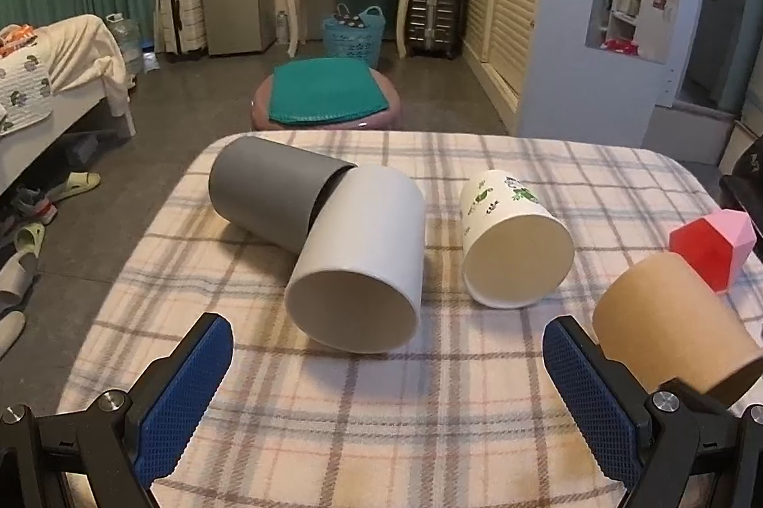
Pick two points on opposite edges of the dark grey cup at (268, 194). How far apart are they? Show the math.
Real size: about 6.7 cm
Opposite edges: (250, 233), (293, 146)
Apparent size = sqrt((293 - 250)^2 + (233 - 146)^2) = 97 px
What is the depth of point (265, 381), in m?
0.199
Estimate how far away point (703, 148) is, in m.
1.454
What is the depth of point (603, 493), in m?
0.141
